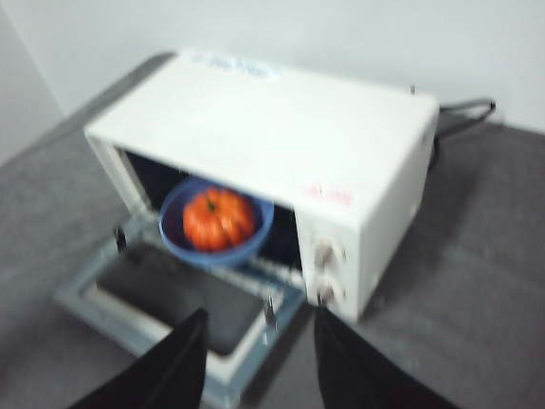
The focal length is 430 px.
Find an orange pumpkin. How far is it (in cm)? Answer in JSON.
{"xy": [218, 215], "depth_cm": 47.2}
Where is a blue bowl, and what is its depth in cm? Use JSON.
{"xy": [176, 241], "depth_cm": 48.7}
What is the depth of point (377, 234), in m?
0.407
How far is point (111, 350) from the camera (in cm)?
54.1
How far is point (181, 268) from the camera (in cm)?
60.8
